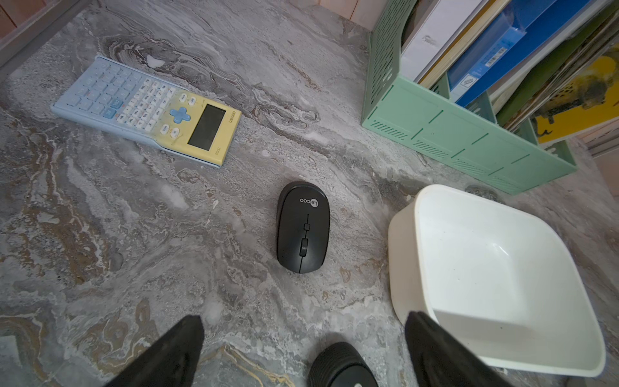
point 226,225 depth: 22.6 cm
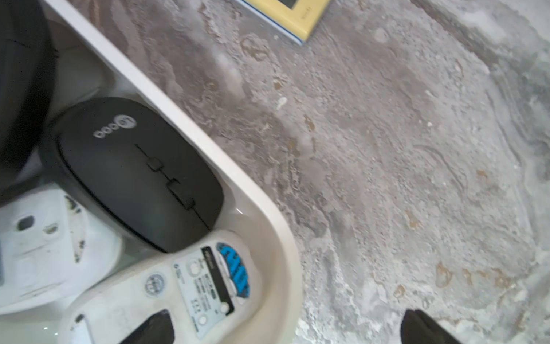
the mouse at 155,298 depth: 13.4 cm
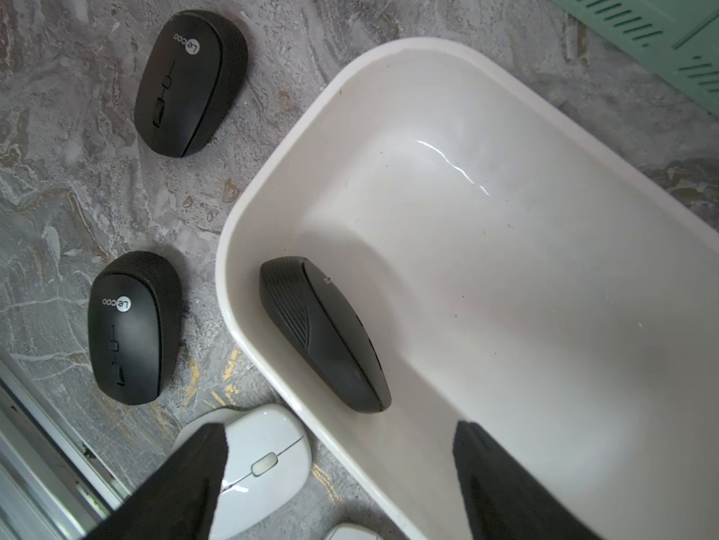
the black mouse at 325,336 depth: 14.4 cm
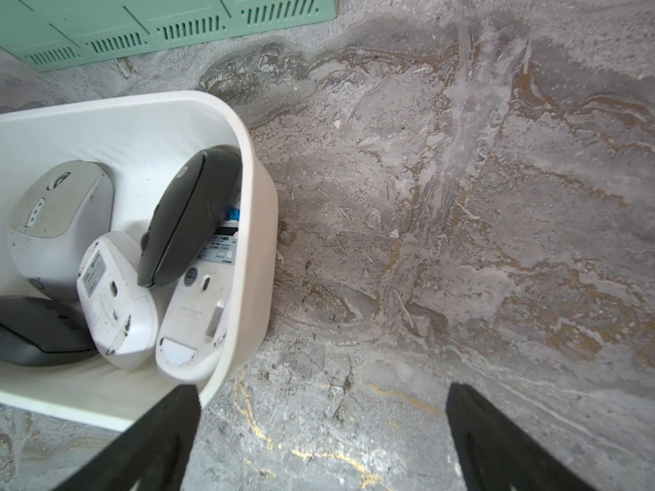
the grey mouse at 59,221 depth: 20.3 cm
